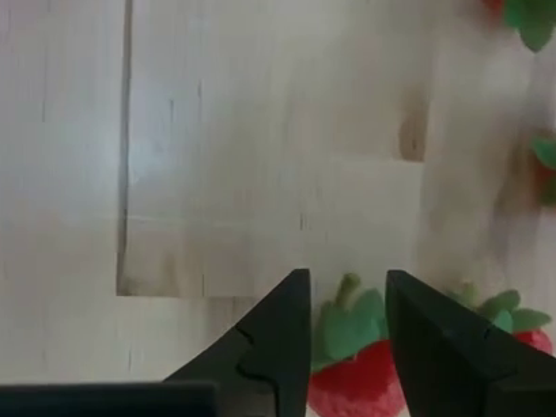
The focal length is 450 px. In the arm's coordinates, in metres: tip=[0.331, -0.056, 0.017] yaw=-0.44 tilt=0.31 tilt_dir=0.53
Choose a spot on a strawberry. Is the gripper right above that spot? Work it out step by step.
Strawberry: at (355, 368)
Spot straight below the gripper: (334, 263)
Gap right in the picture ≈ -0.001 m
Gap up in the picture ≈ -0.021 m
Picture right, in the arm's axes = (cos(yaw), sin(yaw)) = (cos(-0.44), sin(-0.44)) = (0.905, -0.426)
Picture up, in the arm's axes = (-sin(yaw), cos(yaw)) = (0.426, 0.905)
Move = gap right × picture right + gap up × picture up = -0.001 × (0.905, -0.426) + (-0.021) × (0.426, 0.905) = (-0.010, -0.019) m
Target = tip + move = (0.331, -0.056) + (-0.010, -0.019) = (0.321, -0.075) m
Length of the move = √((-0.010)² + (-0.019)²) = 0.021 m
Lined up (within 0.02 m)? 0.021 ≥ 0.02, so no
